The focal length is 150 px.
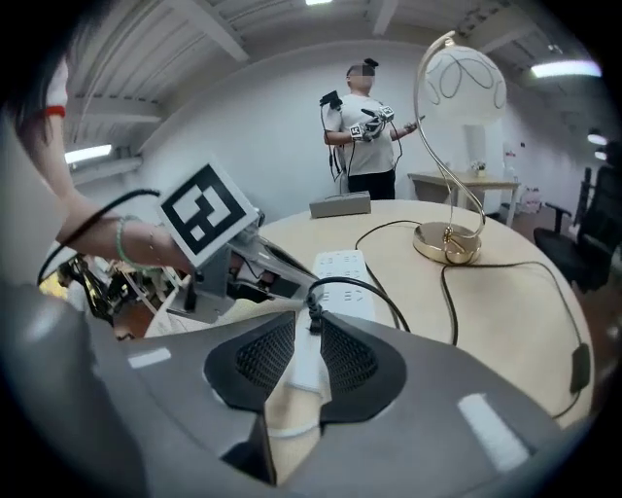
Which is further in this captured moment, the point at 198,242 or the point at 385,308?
the point at 385,308

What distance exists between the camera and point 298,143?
4.622 ft

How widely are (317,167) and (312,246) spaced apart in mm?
1435

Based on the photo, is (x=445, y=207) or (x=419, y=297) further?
(x=445, y=207)

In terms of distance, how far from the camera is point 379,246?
1.025ft

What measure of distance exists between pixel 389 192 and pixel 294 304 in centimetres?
106.2

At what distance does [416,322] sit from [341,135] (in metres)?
1.001

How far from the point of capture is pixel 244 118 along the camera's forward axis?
1278mm

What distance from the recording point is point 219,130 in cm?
133.6

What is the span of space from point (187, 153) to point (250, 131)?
39.74 inches

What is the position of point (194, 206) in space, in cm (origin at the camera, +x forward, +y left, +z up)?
(9.4, 9.0, 3.0)

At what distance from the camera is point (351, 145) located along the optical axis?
0.805 metres

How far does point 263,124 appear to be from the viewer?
1.322m

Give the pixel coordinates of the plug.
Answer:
(313, 313)

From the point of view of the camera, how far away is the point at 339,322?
0.088 meters

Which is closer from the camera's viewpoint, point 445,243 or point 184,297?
point 184,297

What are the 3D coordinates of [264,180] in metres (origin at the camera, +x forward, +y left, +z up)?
(1.615, 0.552, 0.774)

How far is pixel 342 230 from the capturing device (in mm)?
435
